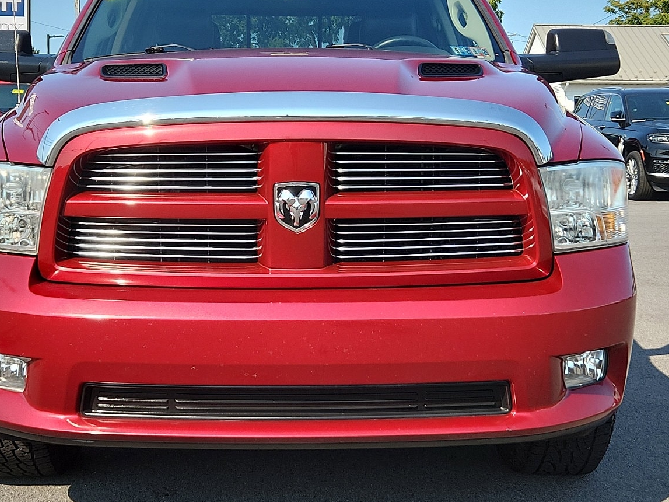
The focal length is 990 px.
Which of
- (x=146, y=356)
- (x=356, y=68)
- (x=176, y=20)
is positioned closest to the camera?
(x=146, y=356)

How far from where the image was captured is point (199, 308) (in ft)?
8.36

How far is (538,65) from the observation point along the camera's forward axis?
413 cm

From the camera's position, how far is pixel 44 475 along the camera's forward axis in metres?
3.19

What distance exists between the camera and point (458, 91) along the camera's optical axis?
9.41 feet

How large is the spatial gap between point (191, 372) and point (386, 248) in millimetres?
628

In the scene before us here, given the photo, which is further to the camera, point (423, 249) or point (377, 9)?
point (377, 9)

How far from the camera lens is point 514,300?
2.63m

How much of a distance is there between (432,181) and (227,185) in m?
0.56

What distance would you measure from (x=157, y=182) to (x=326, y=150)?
468 mm

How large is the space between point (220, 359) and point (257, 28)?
6.42 ft

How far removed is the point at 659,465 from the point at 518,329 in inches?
47.3

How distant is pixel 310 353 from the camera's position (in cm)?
253

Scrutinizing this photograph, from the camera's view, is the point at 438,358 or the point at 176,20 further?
the point at 176,20

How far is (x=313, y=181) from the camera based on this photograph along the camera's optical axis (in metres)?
2.63

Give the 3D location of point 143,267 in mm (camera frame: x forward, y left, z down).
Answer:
(2666, 517, 44)

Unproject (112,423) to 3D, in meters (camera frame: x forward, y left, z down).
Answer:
(2.62, 0.59, 0.46)

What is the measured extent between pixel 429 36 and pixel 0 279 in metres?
2.16

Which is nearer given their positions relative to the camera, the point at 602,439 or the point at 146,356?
the point at 146,356

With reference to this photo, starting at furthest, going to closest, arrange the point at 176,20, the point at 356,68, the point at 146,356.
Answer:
1. the point at 176,20
2. the point at 356,68
3. the point at 146,356

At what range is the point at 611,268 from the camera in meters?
2.79

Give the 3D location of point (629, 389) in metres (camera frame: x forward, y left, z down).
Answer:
(4.49, -1.31, 0.62)

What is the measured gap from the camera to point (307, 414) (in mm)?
2621
